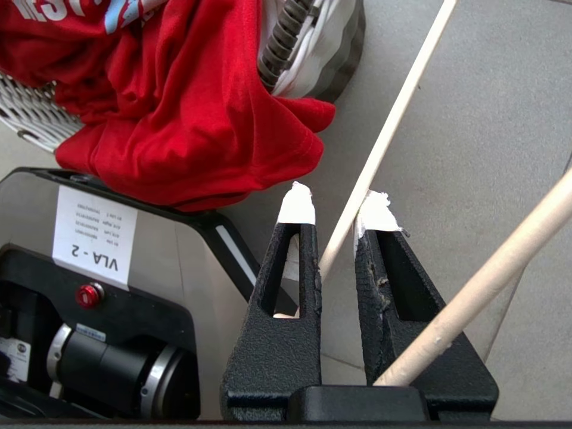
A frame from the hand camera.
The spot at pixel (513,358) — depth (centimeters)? 55.7
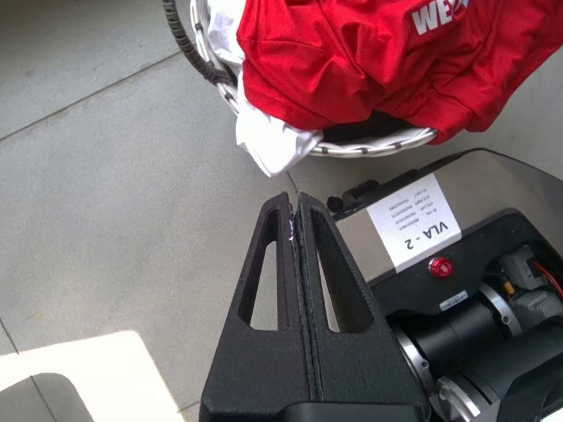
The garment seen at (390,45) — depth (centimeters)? 41.0
